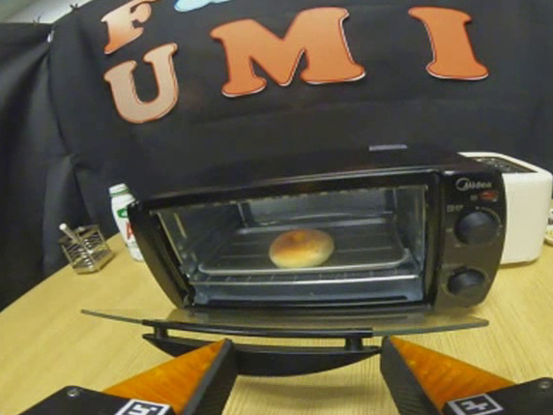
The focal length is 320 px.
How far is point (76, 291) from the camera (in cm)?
49.5
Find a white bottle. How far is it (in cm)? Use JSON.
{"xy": [119, 194], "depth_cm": 54.7}
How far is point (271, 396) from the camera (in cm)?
24.7
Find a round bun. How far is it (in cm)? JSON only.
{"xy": [300, 250], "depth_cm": 33.5}
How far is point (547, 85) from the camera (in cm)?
60.9
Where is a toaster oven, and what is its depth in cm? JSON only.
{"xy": [231, 228], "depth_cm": 45.3}
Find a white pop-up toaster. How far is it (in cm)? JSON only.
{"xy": [527, 180], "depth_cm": 31.8}
